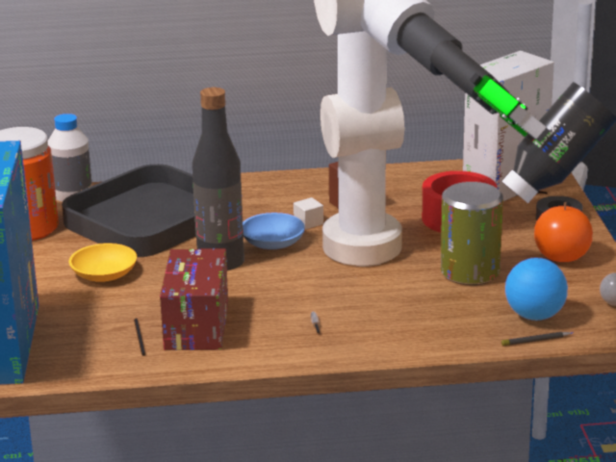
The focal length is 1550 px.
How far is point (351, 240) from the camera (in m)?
1.951
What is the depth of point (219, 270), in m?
1.805
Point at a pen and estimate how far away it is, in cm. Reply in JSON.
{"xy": [534, 338], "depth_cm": 178.6}
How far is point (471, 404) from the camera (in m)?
2.587
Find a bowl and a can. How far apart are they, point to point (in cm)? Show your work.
Bowl: at (103, 262), depth ≈ 197.6 cm
Can: at (471, 233), depth ≈ 187.6 cm
Offset across the image ≈ 45.9 cm
Depth offset = 197.6 - 187.6 = 10.0 cm
Total distance = √(offset across the image² + depth offset²) = √(45.9² + 10.0²) = 47.0 cm
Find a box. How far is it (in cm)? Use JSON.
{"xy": [194, 299], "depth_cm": 175.6}
